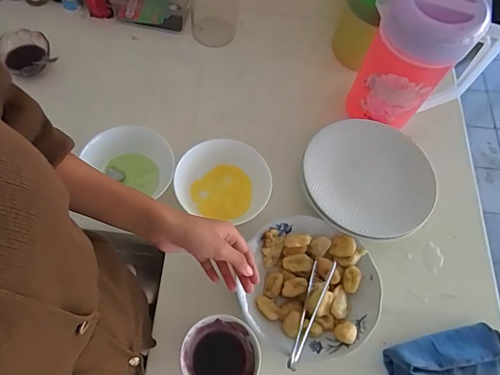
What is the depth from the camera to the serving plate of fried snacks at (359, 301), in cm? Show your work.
Edges: (312, 216), (312, 363)
True span across the line of sight ≈ 20.8 cm
Span in pixels = 363 − 216 = 147 px
Focal length ≈ 390 px
Depth = focal length × true span / span in pixels = 390 × 20.8 / 147 = 55.2 cm
